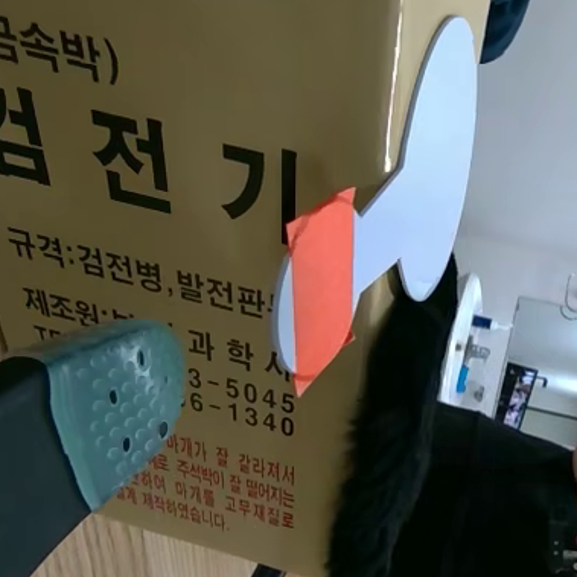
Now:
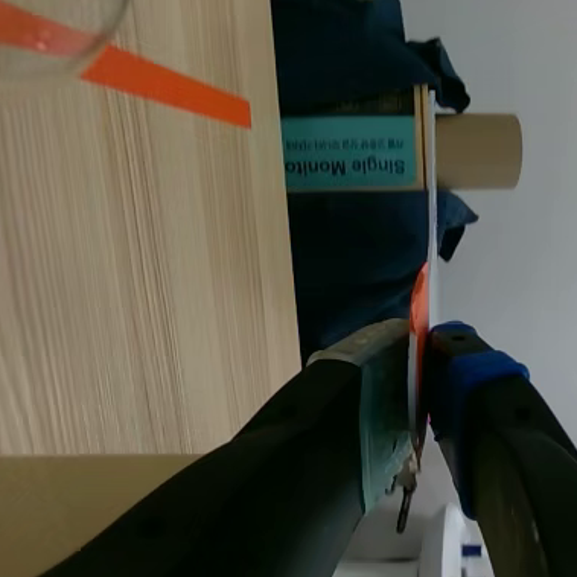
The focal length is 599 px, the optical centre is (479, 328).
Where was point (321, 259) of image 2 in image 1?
out of view
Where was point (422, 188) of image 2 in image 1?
out of view
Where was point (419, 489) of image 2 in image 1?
hidden
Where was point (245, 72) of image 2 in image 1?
out of view
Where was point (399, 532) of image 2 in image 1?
hidden
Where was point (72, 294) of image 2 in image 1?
out of view
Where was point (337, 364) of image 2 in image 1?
on the gripper
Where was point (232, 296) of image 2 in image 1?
out of view
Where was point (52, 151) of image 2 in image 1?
out of view
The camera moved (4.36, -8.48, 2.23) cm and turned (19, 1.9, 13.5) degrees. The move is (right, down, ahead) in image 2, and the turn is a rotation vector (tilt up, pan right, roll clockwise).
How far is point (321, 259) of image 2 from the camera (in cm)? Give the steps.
In image 1: out of view, so can't triangulate
Depth: about 54.6 cm
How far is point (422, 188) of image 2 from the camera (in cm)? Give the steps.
In image 1: out of view, so can't triangulate
Depth: about 56.5 cm
